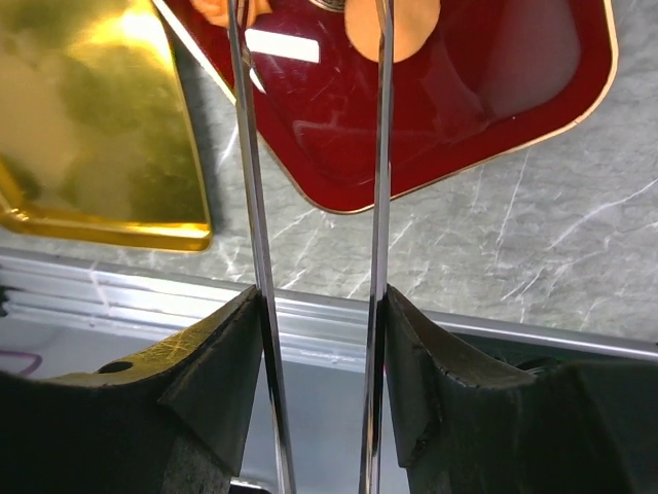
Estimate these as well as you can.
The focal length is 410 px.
Query: Please tell me the depth of the red tray at [482, 93] as seen from the camera.
[a] 20.7 cm [b] 37.8 cm
Result: a
Query: 40 cm — is the spot at [602, 334] closer than that to the camera?
[a] No [b] Yes
Result: b
Query: So how far away from us is the spot at [156, 191] in this picture?
[a] 28.0 cm [b] 12.7 cm [c] 61.4 cm
Result: a
Query: If I'm looking through this camera, how far away is the spot at [142, 284]?
[a] 56.3 cm [b] 35.0 cm
Result: b
Query: Give me the range from the camera to the spot at [524, 294].
[a] 65.7 cm [b] 44.5 cm [c] 30.1 cm [d] 97.0 cm
Result: c
